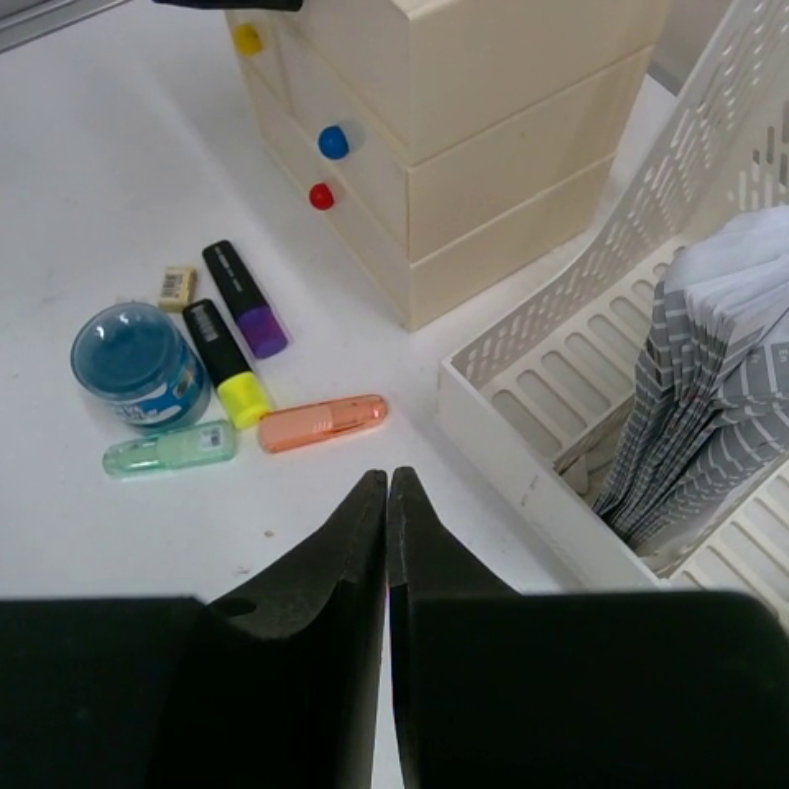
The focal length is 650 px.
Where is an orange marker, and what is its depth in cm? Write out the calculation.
Location: (303, 426)
Opposite edges: (258, 435), (387, 409)
Apparent size = sqrt((387 - 258)^2 + (435 - 409)^2) = 132 px
Real size ≈ 8.6 cm
Depth = focal length * real size / apparent size = 650 * 8.6 / 132 = 42.3 cm
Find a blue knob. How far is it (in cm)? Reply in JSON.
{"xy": [332, 138], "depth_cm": 37.7}
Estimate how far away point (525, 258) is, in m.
0.479
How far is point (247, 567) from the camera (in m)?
0.399
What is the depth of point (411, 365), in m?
0.458
